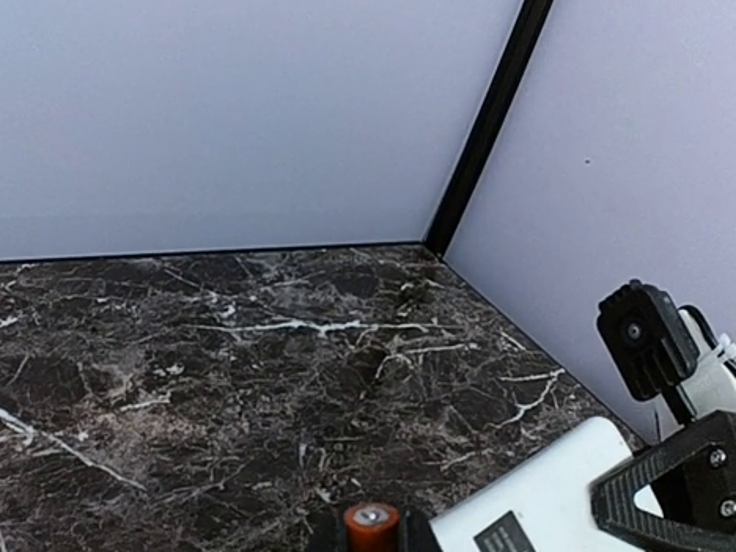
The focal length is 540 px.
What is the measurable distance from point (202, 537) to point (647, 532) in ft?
0.907

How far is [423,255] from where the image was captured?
0.799m

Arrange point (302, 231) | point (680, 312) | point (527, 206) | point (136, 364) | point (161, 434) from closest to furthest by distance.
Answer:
point (680, 312)
point (161, 434)
point (136, 364)
point (302, 231)
point (527, 206)

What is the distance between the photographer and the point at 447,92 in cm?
72.8

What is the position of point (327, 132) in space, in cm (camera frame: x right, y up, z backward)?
(-5.0, 17.7, -65.1)

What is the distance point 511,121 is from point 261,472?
24.78 inches

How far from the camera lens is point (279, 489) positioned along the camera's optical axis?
1.224 feet

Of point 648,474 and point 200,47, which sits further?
point 200,47

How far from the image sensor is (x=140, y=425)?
37.5 cm

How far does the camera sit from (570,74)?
69.4 cm

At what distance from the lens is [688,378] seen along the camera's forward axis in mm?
214

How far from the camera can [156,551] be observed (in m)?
0.296

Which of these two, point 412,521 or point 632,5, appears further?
point 632,5

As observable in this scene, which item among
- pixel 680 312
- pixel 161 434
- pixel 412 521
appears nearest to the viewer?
pixel 412 521

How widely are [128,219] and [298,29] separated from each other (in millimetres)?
281

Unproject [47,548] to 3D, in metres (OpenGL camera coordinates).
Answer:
(-0.195, -0.170, -0.264)

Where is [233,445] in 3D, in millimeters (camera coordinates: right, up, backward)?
(-103, -131, -393)

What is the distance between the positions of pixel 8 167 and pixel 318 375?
36.6 cm

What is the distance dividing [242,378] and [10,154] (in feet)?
1.026

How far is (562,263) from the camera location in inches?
29.04

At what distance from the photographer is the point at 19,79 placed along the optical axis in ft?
1.308

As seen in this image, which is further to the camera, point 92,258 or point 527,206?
point 527,206

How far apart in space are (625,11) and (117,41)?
62.8cm
